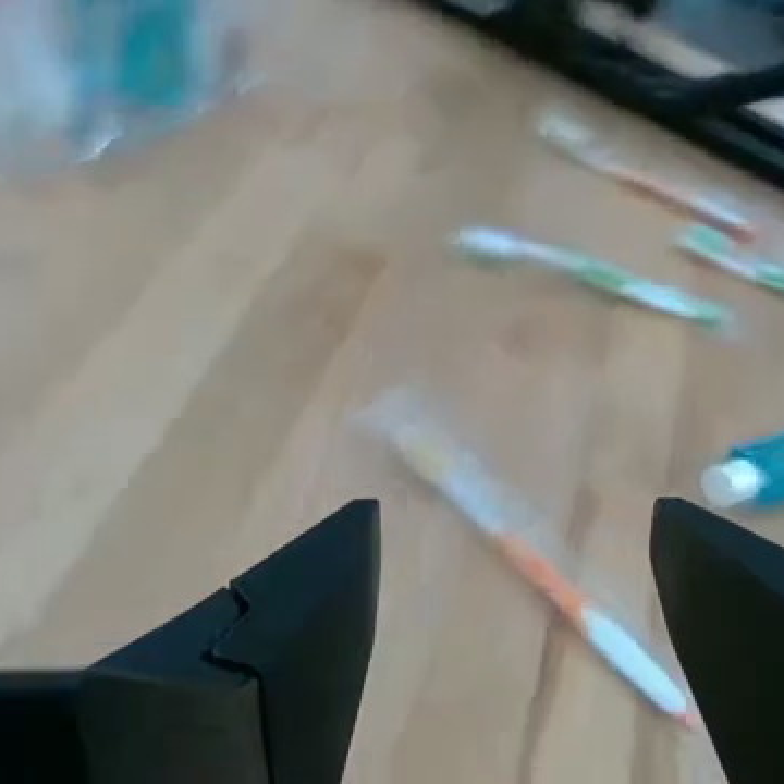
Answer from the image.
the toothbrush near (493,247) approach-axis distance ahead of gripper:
34.4 cm
